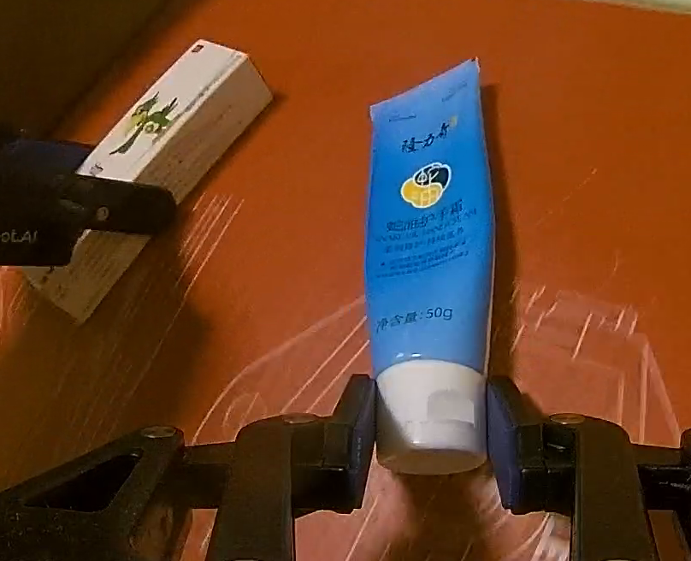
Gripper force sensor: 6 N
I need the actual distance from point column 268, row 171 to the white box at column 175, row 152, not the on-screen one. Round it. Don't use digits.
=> four centimetres
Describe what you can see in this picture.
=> A blue tube with a white cap sits between two dark gripper jaws, with a narrow white box partly behind another dark gripper part on the left.
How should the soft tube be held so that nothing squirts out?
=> Grip it gently by its rigid cap and avoid squeezing the soft body.
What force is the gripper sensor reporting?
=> 6 N
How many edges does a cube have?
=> Twelve edges
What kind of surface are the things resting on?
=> They are on a reddish-orange surface with pale scratches or shiny streaks on it.
